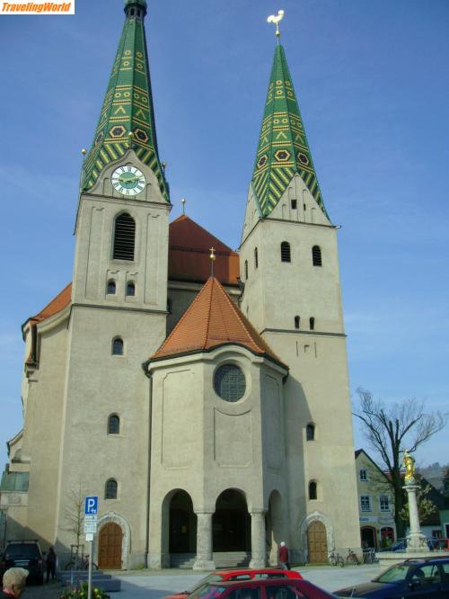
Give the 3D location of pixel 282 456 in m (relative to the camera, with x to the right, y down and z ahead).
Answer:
(2.52, 6.83, 27.66)

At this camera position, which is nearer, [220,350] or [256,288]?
[220,350]

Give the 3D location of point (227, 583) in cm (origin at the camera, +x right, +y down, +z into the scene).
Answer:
(4, 376, 843)

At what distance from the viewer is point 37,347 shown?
32.0 m

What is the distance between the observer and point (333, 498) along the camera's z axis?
28781mm

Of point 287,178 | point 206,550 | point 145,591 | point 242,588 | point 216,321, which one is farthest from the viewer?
point 287,178

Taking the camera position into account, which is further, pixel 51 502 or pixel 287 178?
pixel 287 178

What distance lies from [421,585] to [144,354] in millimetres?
19508

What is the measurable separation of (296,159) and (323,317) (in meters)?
9.61

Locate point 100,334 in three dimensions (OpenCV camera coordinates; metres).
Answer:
(-5.64, 1.57, 28.80)

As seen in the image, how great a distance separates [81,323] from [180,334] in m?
4.49

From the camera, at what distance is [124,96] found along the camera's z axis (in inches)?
1384

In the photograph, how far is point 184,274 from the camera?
3441cm

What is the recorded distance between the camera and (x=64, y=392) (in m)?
29.0

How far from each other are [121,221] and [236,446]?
12605 millimetres

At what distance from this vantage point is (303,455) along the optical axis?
28.9 m

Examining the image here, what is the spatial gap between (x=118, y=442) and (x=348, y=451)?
423 inches

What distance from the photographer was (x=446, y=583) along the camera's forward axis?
1114 centimetres

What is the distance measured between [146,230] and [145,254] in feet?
4.23

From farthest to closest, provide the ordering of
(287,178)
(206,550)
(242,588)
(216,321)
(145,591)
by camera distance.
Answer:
(287,178) > (216,321) > (206,550) > (145,591) > (242,588)

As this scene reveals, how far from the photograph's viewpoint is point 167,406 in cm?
2691

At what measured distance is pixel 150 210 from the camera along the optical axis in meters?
31.7

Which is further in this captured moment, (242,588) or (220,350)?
(220,350)
